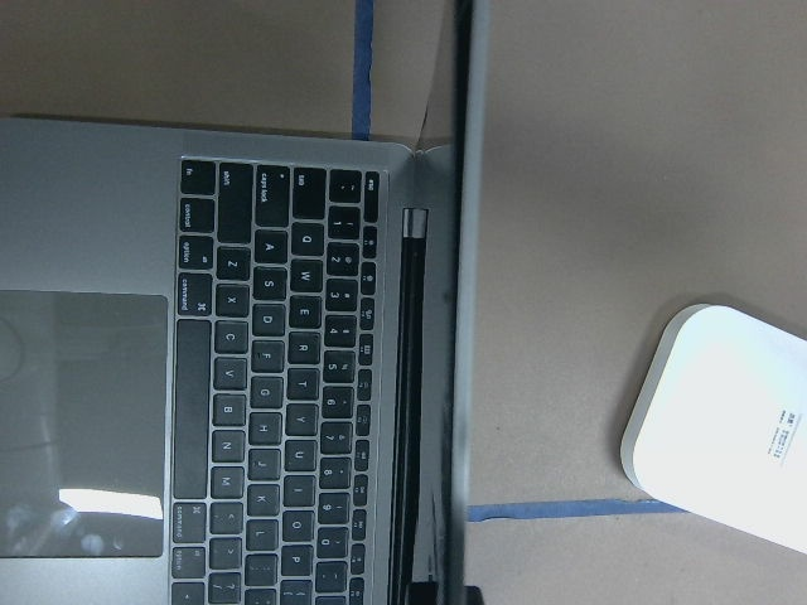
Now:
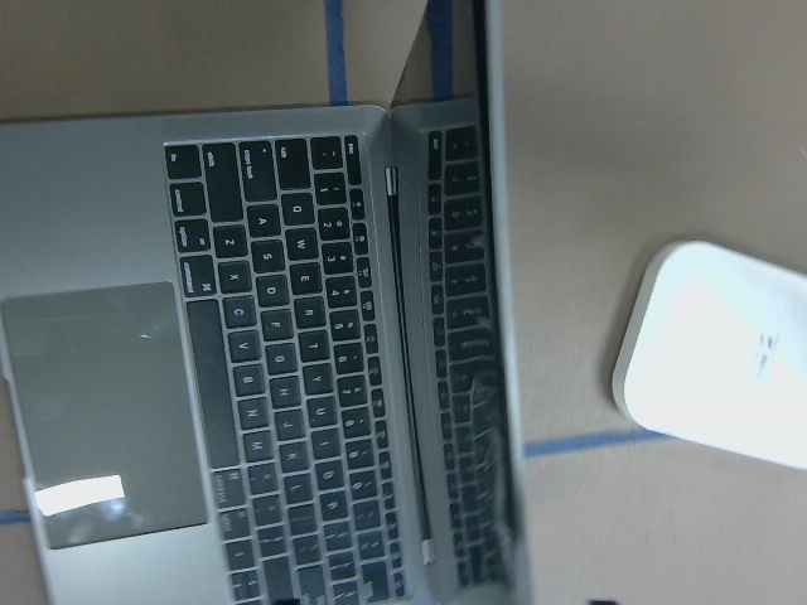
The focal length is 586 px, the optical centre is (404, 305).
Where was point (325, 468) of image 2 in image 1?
[295, 517]
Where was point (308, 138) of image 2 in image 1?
[328, 169]
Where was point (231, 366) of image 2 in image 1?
[213, 392]
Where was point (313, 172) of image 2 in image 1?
[329, 203]
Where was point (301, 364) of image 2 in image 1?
[287, 402]
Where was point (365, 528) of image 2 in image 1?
[326, 591]
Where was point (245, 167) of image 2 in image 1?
[260, 190]
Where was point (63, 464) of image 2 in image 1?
[24, 470]
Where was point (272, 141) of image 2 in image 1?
[292, 168]
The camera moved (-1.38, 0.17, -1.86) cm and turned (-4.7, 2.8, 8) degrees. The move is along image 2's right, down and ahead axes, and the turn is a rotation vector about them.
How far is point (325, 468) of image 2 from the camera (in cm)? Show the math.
In image 1: (295, 517)
Lens distortion: small
Corrected for the turn = (295, 517) rotated by (4.7, -2.8, -8) degrees = (295, 481)
Parallax in x = 295 - 325 = -30 px
Pixels from centre = 295 - 404 = -109 px
Depth = (focal length * move right - pixels from centre * move ahead) / parallax = (586 * (-1.38) - (-109) * (-1.86)) / (-30) = (-808.68 - 202.74) / (-30) = -1011.42 / (-30) = 33.7 cm
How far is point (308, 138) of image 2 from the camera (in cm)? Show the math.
In image 1: (328, 169)
Lens distortion: small
Corrected for the turn = (328, 169) rotated by (4.7, -2.8, -8) degrees = (274, 130)
Parallax in x = 274 - 308 = -34 px
Pixels from centre = 274 - 404 = -130 px
Depth = (focal length * move right - pixels from centre * move ahead) / parallax = (586 * (-1.38) - (-130) * (-1.86)) / (-34) = (-808.68 - 241.8) / (-34) = -1050.48 / (-34) = 30.9 cm
